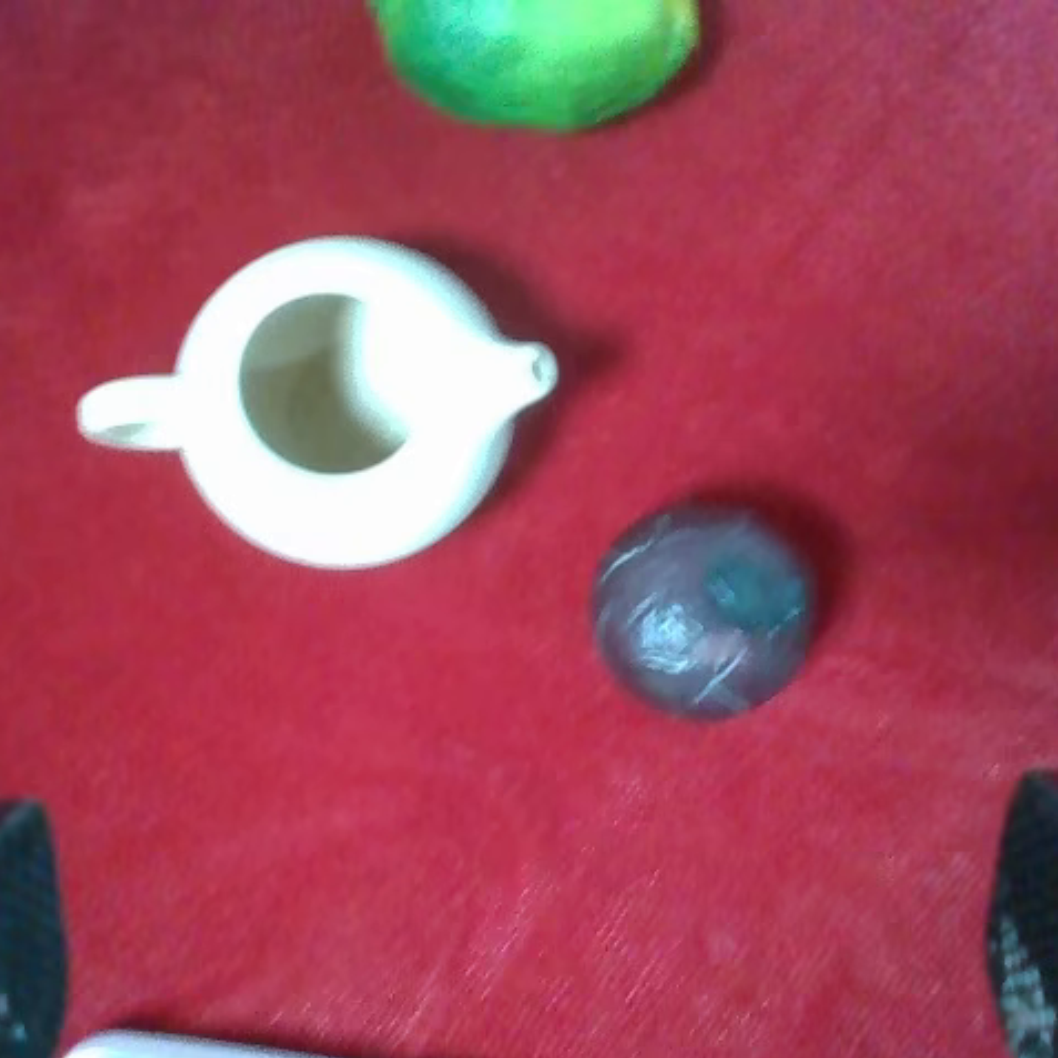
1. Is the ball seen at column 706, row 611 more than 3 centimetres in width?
yes
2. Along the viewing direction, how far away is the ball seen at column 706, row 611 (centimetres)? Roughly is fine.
The ball seen at column 706, row 611 sits about 34 centimetres away.
